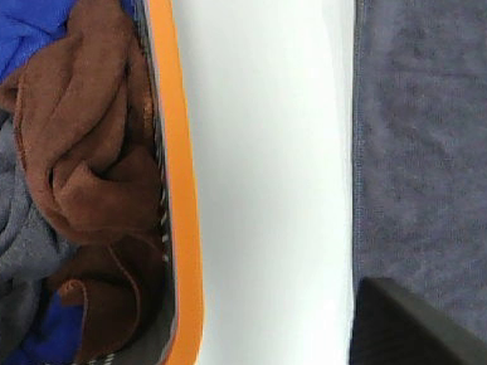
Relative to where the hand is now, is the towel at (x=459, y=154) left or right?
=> right
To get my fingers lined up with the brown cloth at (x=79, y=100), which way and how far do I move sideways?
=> left by 4.1cm
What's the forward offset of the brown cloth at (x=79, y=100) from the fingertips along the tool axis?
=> approx. 23.4cm
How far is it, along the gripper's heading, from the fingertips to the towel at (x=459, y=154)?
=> approx. 28.9cm
